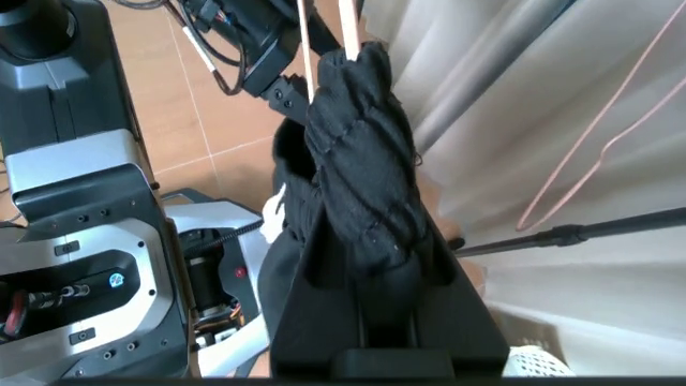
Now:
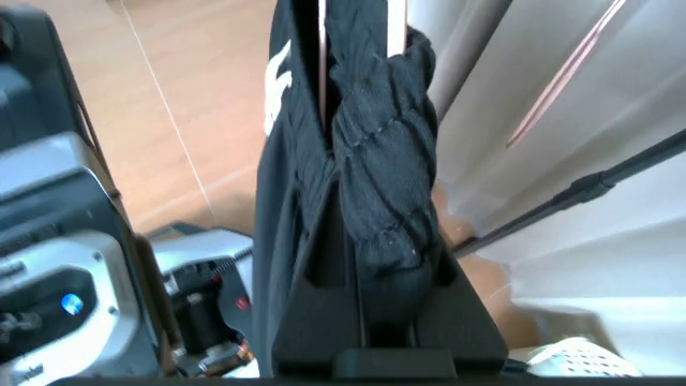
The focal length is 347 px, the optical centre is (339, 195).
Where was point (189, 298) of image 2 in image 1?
[192, 261]
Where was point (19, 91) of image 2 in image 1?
[77, 82]
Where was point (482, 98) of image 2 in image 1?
[492, 119]
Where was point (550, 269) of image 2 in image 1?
[523, 280]
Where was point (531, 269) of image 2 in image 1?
[506, 276]
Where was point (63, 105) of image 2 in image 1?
[116, 100]
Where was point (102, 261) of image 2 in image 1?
[145, 248]
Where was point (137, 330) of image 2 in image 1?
[169, 309]
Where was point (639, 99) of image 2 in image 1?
[628, 159]
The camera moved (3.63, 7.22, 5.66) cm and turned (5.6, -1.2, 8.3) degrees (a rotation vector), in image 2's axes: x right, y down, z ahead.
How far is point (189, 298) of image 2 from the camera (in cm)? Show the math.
Same point in image 1: (192, 261)
Lens distortion: small
Without the rotation = (192, 261) rotated by (-5.6, 1.2, -8.3) degrees = (210, 317)
Shift in x = 210 - 189 = 21 px
Pixels from centre = 210 - 339 = -129 px
Depth = (focal length * move right - pixels from centre * move ahead) / shift = (347 * 3.63 - (-129) * 5.66) / 21 = (1259.61 - (-730.14)) / 21 = 1989.75 / 21 = 94.8 cm
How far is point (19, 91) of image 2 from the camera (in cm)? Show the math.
Same point in image 1: (77, 82)
Lens distortion: small
Without the rotation = (77, 82) rotated by (-5.6, 1.2, -8.3) degrees = (83, 156)
Shift in y = 156 - 91 = 65 px
Pixels from centre = 156 - 195 = -39 px
Depth = (focal length * move down - pixels from centre * move ahead) / shift = (347 * 7.22 - (-39) * 5.66) / 65 = (2505.34 - (-220.74)) / 65 = 2726.08 / 65 = 41.9 cm
